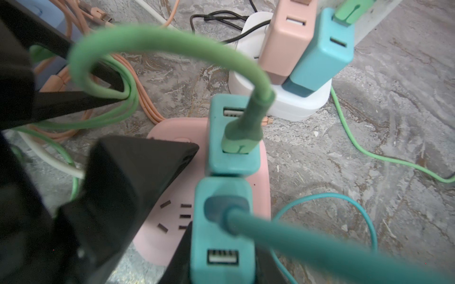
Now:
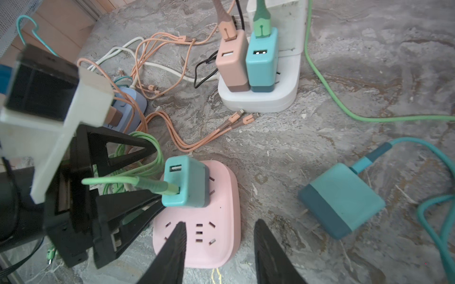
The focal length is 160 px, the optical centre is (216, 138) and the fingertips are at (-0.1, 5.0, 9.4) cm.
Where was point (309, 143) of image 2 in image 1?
[320, 165]
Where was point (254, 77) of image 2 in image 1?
[308, 73]
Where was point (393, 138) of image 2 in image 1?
[383, 175]
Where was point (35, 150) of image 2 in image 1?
out of view
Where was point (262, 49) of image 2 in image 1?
[341, 40]
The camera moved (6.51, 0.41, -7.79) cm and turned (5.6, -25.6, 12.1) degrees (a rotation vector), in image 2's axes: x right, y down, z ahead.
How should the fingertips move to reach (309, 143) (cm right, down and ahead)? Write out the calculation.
In image 1: (320, 165)
Lens distortion: small
Corrected for the turn = (320, 165) rotated by (-5.6, 25.6, -12.1) degrees = (493, 156)
Shift in x = 493 - 309 = 184 px
Pixels from centre = 493 - 216 = 277 px
Depth = (focal length * move right - pixels from centre * move ahead) / shift = (160 * 6.51 - 277 * (-7.79)) / 184 = (1041.6 - (-2157.83)) / 184 = 3199.43 / 184 = 17.4 cm
Right of the camera: about 10.2 cm
Down from the camera: about 0.4 cm
From the fingertips = (right, down, depth) - fingertips = (10.2, 0.4, 17.4) - (-0.1, 5.0, 9.4) = (10.3, -4.6, 8.0) cm
Between the fingers? no
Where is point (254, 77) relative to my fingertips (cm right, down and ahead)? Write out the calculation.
In image 1: (308, 73)
Lens distortion: small
Corrected for the turn = (308, 73) rotated by (-5.6, 25.6, -12.1) degrees = (411, 31)
Shift in x = 411 - 254 = 157 px
Pixels from centre = 411 - 216 = 195 px
Depth = (focal length * move right - pixels from centre * move ahead) / shift = (160 * 6.51 - 195 * (-7.79)) / 157 = (1041.6 - (-1519.05)) / 157 = 2560.65 / 157 = 16.3 cm
Right of the camera: about 3.9 cm
Down from the camera: about -5.9 cm
From the fingertips = (right, down, depth) - fingertips = (3.9, -5.9, 16.3) - (-0.1, 5.0, 9.4) = (4.0, -10.9, 6.9) cm
Between the fingers? no
